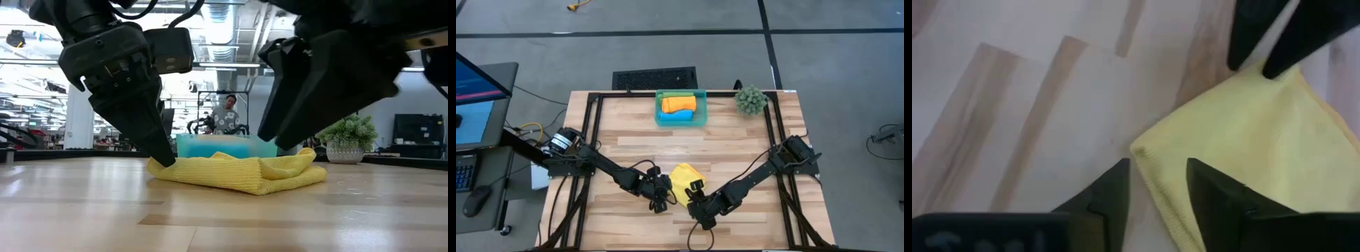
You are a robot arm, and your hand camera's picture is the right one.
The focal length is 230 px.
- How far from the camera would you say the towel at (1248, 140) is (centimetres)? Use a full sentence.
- The estimated depth of the towel at (1248, 140) from the camera is 16.7 centimetres.
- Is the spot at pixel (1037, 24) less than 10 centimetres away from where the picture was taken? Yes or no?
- no
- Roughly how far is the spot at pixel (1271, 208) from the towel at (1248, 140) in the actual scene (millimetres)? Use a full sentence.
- Measured point to point, the spot at pixel (1271, 208) and the towel at (1248, 140) are 117 millimetres apart.
